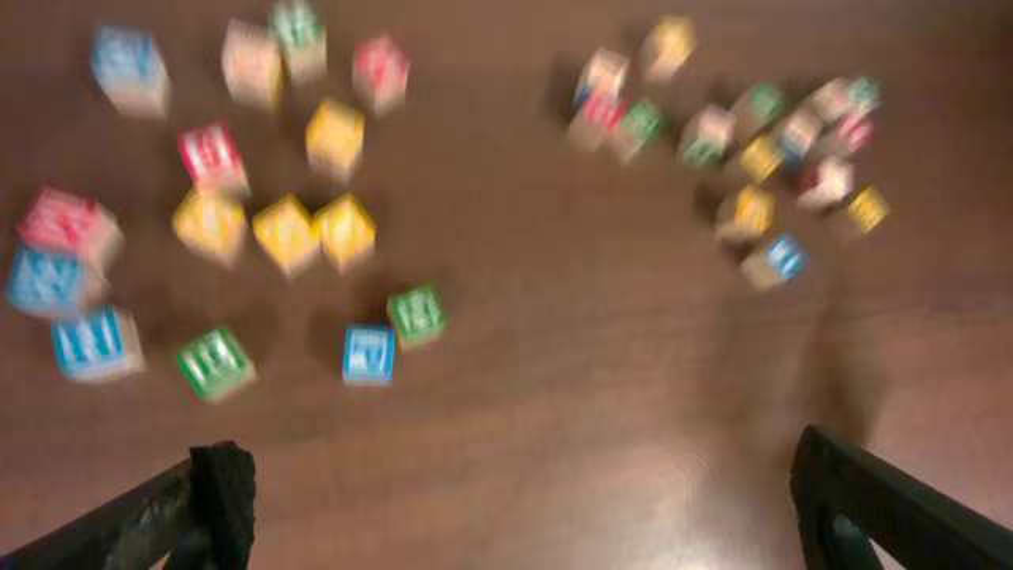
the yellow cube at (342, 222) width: 4cm.
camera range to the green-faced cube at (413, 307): 35cm.
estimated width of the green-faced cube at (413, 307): 3cm.
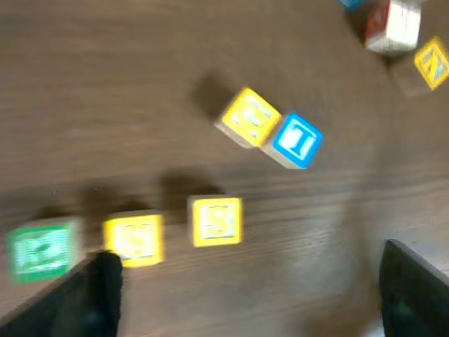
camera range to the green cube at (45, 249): 20cm.
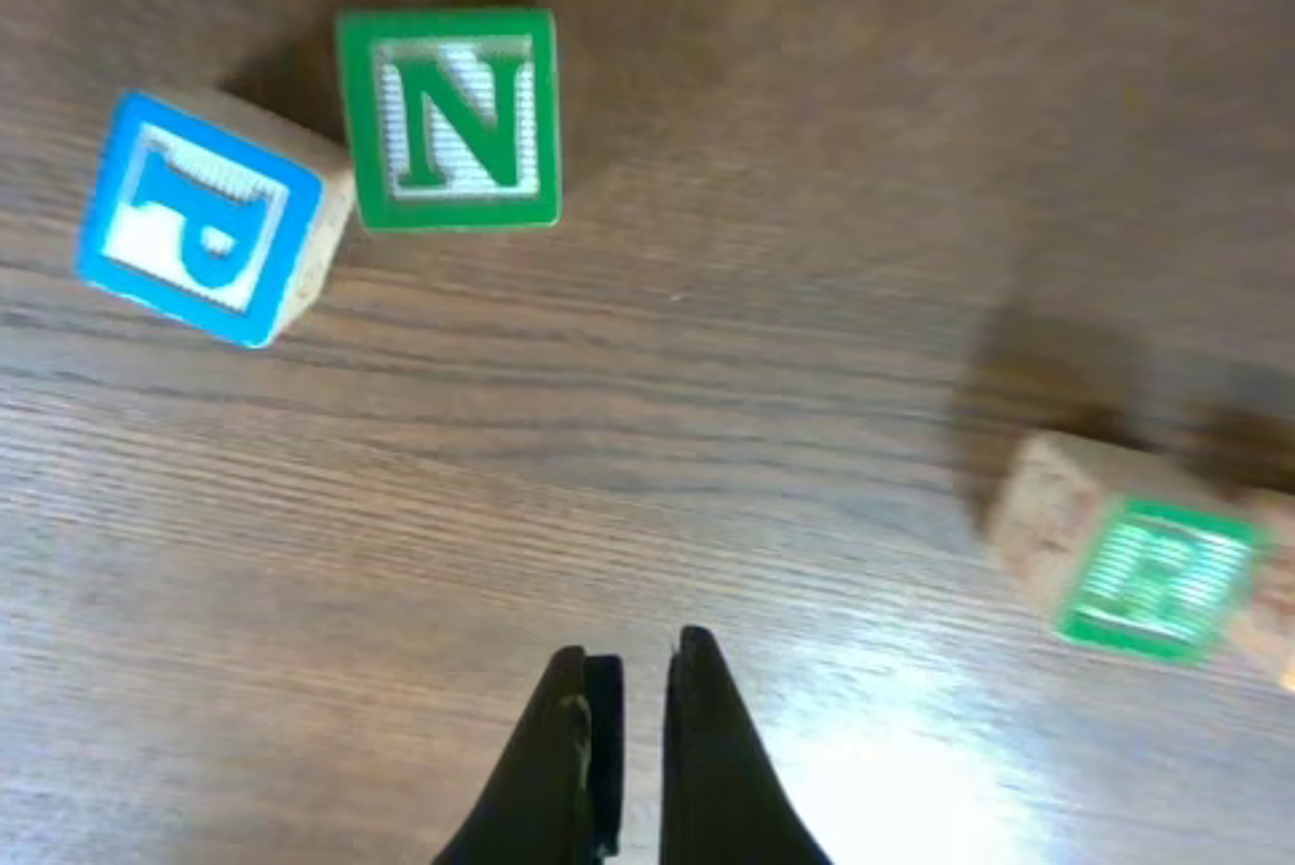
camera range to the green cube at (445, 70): 12cm.
